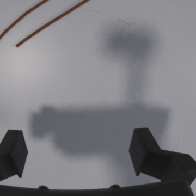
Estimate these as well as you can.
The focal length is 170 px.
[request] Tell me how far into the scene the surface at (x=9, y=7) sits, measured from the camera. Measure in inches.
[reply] The surface at (x=9, y=7) sits about 5.5 in away.
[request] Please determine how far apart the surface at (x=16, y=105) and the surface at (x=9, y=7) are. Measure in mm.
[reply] About 103 mm apart.
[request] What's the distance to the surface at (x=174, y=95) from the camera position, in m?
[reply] That's 0.194 m.
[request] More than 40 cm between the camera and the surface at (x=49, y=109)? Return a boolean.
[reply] False
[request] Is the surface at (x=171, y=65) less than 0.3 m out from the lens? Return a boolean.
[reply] True
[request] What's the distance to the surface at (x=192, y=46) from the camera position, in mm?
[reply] Somewhere near 182 mm.
